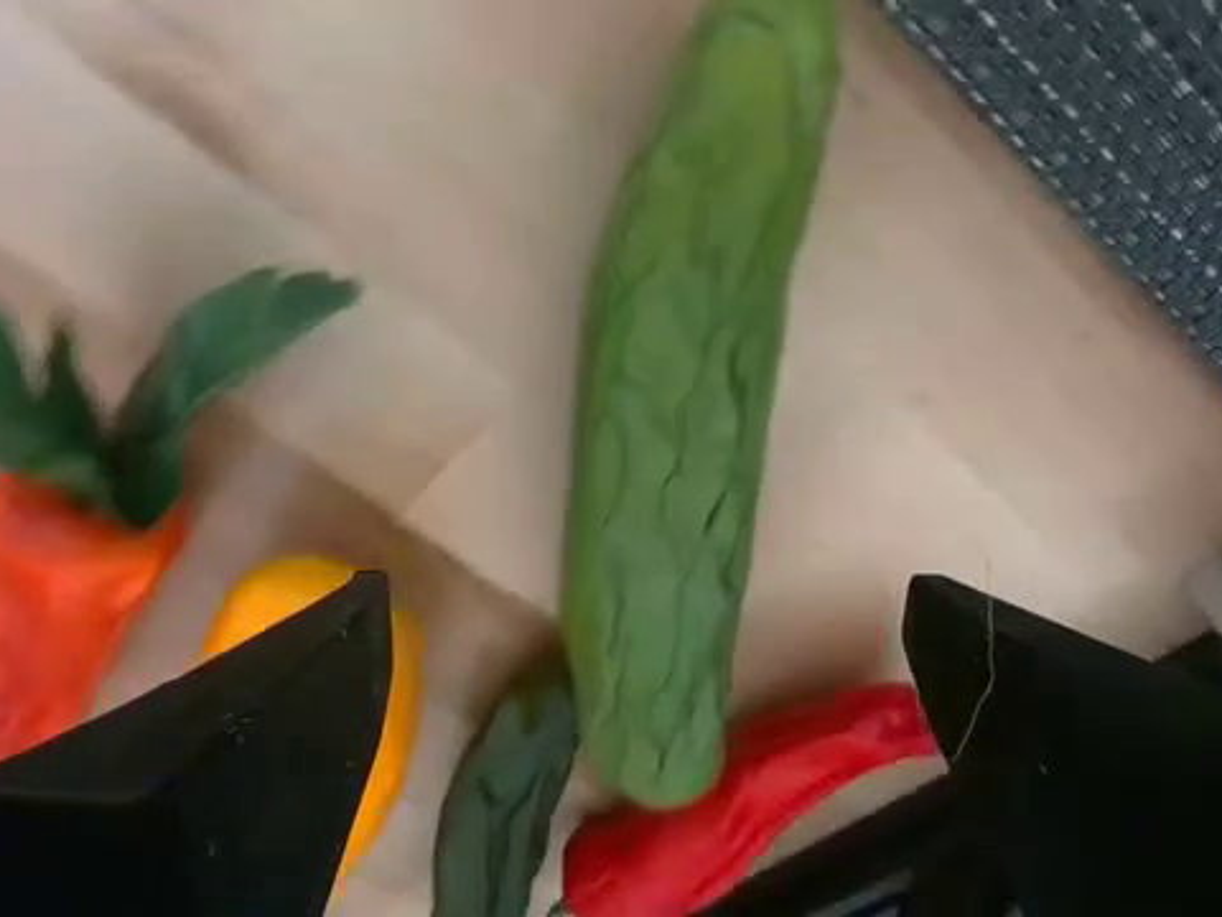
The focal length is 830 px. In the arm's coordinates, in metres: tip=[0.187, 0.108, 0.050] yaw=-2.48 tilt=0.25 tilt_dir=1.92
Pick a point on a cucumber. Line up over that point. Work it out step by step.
Cucumber: at (683, 406)
Where the gripper would land: (666, 463)
Error right in the picture: about 0.002 m
Error up in the picture: about 0.011 m
Picture right, in the arm's axes = (cos(yaw), sin(yaw)) = (cos(-2.48), sin(-2.48)) = (-0.789, -0.614)
Picture up, in the arm's axes = (-sin(yaw), cos(yaw)) = (0.614, -0.789)
Move = error right * picture right + error up * picture up = 0.002 * (-0.789, -0.614) + 0.011 * (0.614, -0.789) = (0.005, -0.010) m
New position = tip + move = (0.187, 0.108) + (0.005, -0.010) = (0.192, 0.098) m
Distance to move = sqrt(0.005^2 + (-0.010)^2) = 0.011 m
Lined up before the move (within 0.02 m)? 0.011 < 0.02, so yes
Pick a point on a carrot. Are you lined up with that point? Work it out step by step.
Carrot: at (44, 599)
Where the gripper would land: (666, 463)
Error right in the picture: about -0.116 m
Error up in the picture: about -0.033 m
Picture right, in the arm's axes = (cos(yaw), sin(yaw)) = (cos(-2.48), sin(-2.48)) = (-0.789, -0.614)
Picture up, in the arm's axes = (-sin(yaw), cos(yaw)) = (0.614, -0.789)
Move = error right * picture right + error up * picture up = -0.116 * (-0.789, -0.614) + (-0.033) * (0.614, -0.789) = (0.071, 0.097) m
New position = tip + move = (0.187, 0.108) + (0.071, 0.097) = (0.258, 0.205) m
Distance to move = sqrt(0.071^2 + 0.097^2) = 0.120 m
Lined up (within 0.02 m)? 0.120 >= 0.02, so no
